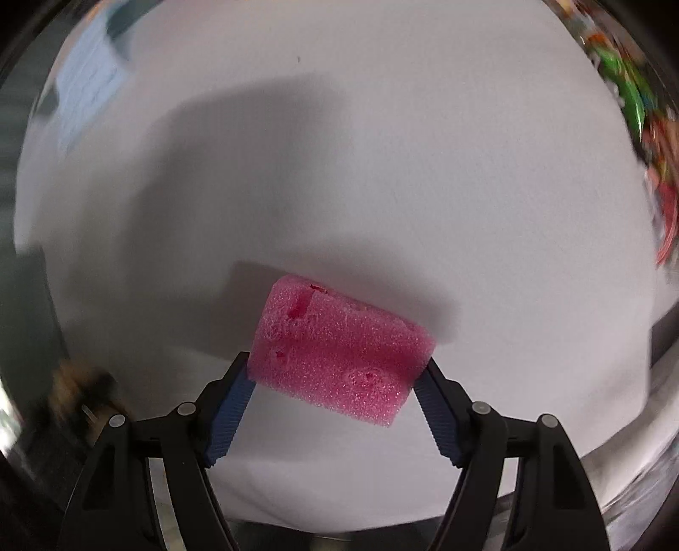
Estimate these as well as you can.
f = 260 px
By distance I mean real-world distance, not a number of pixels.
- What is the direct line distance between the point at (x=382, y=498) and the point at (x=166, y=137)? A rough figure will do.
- ~33 centimeters
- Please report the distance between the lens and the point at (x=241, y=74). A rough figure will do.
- ~12 centimeters
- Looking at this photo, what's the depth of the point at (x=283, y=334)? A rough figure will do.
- ~10 centimeters
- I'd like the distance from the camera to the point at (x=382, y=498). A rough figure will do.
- ~17 centimeters
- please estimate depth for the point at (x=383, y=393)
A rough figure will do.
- ~10 centimeters
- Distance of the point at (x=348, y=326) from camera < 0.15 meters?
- yes
